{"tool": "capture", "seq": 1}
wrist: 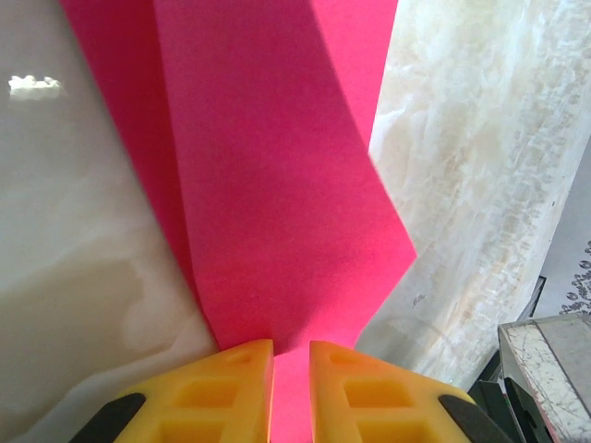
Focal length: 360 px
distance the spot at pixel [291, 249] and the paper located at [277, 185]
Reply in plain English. About 1.8 centimeters.
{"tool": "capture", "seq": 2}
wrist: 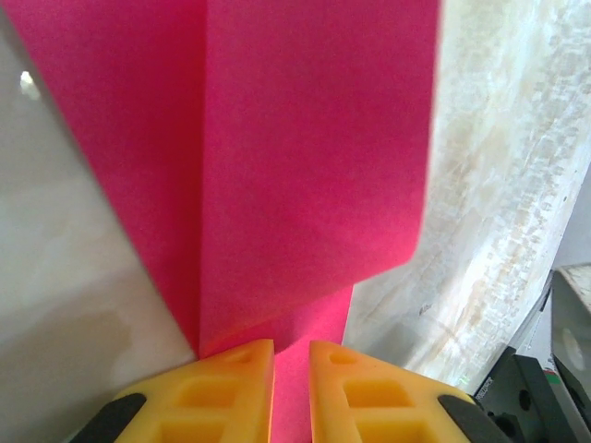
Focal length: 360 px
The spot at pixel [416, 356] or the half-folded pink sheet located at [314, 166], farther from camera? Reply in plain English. The spot at pixel [416, 356].
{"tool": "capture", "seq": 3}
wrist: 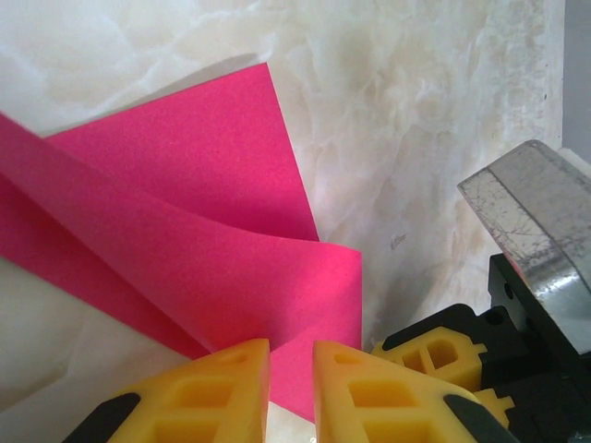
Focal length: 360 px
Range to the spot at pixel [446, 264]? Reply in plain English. 21.5 centimeters, roughly.
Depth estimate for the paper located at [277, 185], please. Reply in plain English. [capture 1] Close to 7.8 centimeters.
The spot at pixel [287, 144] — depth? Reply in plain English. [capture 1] I'd estimate 7.7 centimeters.
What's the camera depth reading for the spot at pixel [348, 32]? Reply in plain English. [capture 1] I'd estimate 8.1 centimeters.
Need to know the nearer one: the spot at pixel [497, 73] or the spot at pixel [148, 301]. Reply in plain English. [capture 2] The spot at pixel [148, 301], I think.
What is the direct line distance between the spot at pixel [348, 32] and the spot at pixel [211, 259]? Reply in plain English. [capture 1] About 5.8 centimeters.
